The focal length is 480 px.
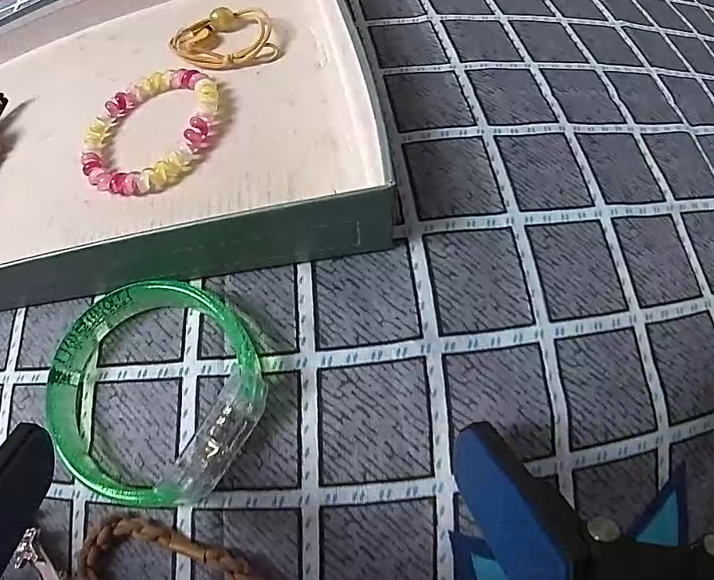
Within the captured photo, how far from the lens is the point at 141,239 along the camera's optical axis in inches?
5.19

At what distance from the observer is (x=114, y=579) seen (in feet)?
0.388

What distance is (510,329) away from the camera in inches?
5.97

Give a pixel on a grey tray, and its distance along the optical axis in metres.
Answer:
(125,267), 0.146 metres

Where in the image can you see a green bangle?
[155,392]

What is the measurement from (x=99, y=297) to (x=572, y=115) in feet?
0.699

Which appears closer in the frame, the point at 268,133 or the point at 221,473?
the point at 221,473

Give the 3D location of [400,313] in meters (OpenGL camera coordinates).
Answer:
(0.014, -0.007, -0.155)

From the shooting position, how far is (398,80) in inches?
7.95

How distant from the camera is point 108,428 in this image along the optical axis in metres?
0.140

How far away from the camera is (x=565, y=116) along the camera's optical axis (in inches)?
7.51

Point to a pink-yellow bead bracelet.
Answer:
[152, 133]

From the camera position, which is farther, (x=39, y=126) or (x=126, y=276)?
(x=39, y=126)

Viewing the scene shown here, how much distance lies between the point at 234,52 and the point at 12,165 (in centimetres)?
12.8

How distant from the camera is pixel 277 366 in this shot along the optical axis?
149mm

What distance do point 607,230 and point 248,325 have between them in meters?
0.138

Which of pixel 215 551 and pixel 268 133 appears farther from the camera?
pixel 268 133

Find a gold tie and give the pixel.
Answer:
(226, 37)

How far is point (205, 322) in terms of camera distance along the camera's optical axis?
15.6 cm

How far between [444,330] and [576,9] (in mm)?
223

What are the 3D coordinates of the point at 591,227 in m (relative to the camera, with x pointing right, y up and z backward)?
(0.091, 0.023, -0.167)
